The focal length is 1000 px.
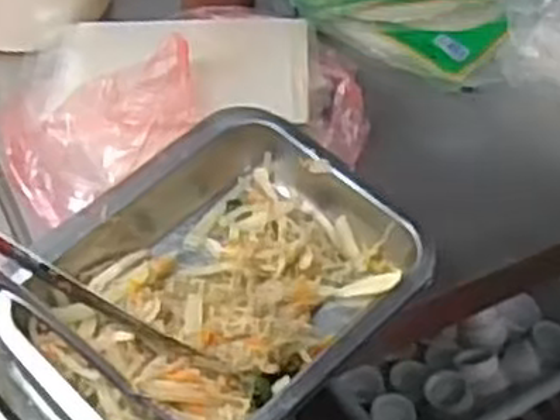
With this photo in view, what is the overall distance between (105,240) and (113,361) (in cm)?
10.1

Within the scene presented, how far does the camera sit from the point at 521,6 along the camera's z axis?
33.32 inches

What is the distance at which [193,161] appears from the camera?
2.418ft

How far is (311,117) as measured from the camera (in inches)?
30.55

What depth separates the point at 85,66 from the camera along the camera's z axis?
31.21 inches

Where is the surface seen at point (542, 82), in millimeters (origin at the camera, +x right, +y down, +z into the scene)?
(209, -103, 824)

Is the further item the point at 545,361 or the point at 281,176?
the point at 545,361

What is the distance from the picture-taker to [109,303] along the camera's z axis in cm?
65.6

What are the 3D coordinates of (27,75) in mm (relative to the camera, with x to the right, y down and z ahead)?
(-205, -109, 790)

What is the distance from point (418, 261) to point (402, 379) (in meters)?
0.609

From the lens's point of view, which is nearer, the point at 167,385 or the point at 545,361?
the point at 167,385

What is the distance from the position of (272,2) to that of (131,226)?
0.269 metres

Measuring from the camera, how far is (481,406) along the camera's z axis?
3.908 feet

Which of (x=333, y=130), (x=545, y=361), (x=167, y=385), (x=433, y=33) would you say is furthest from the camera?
(x=545, y=361)

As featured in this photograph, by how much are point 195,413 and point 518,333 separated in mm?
716

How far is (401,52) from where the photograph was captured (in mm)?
872

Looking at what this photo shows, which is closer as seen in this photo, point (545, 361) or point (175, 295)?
point (175, 295)

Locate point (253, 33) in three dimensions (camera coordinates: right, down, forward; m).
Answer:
(-0.022, -0.147, 0.825)

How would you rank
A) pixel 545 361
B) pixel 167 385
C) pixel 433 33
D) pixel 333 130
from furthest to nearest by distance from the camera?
pixel 545 361, pixel 433 33, pixel 333 130, pixel 167 385

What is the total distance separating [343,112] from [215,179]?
11.9 centimetres

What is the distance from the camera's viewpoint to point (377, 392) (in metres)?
1.237

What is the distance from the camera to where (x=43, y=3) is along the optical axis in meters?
0.820

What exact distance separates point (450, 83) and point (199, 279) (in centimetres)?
29.7
